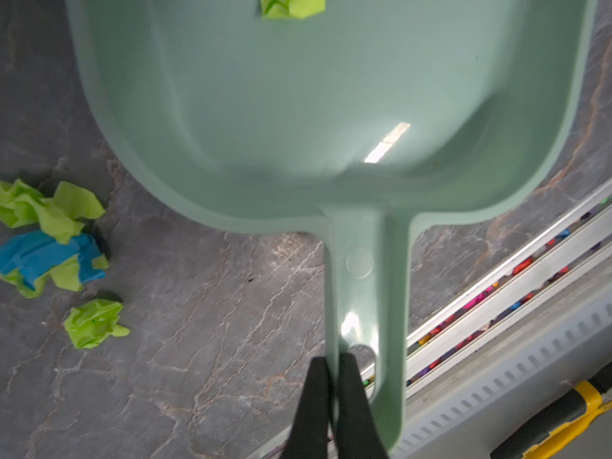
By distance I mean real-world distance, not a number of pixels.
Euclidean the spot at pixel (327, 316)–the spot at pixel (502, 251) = 12.6 centimeters
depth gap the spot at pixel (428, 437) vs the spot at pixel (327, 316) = 15.0 centimeters
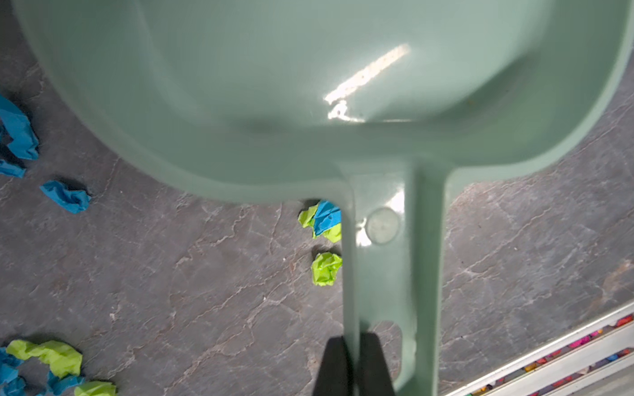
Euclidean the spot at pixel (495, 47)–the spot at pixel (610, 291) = 23.7 centimeters
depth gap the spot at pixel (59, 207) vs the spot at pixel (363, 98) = 12.5 centimeters
